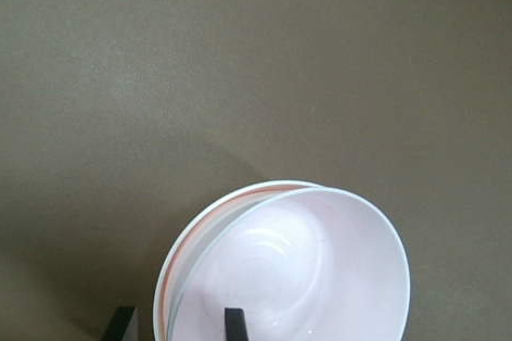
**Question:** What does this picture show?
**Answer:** It shows a pale bowl tilted inside another bowl on a plain brownish-grey surface, with the dark tips of a gripper at the bottom edge.

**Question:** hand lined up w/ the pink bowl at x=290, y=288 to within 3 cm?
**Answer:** Nope

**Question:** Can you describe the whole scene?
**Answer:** Two round bowls, one resting inside the other at a tilt, sit on a plain brownish-grey surface. The inner bowl is a pale pinkish white, and the outer one has an orange-pink band near its white rim. Two dark gripper tips show at the bottom edge of the photo.

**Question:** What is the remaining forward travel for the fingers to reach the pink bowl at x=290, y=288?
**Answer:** About 6.3 cm

